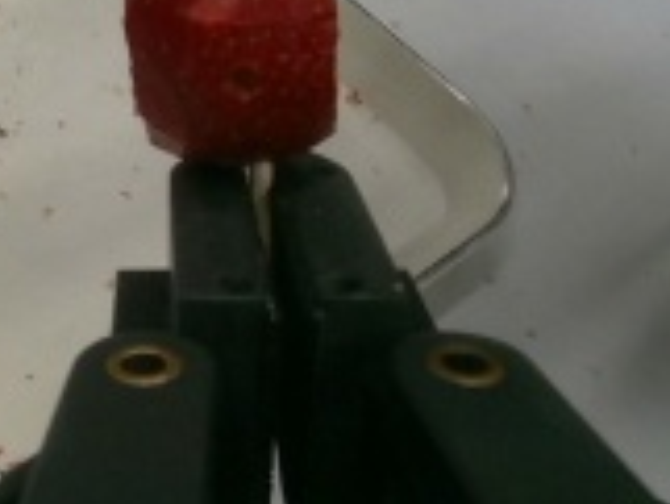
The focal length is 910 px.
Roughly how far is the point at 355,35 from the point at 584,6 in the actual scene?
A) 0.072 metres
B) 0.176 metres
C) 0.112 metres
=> C)
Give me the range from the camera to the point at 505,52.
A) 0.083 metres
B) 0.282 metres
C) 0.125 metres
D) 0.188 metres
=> B)
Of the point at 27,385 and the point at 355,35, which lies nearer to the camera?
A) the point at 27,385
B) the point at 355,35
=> A)
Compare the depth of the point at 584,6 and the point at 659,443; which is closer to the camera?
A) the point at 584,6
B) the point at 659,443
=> B)
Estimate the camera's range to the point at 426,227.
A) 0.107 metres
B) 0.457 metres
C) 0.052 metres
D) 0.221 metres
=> D)
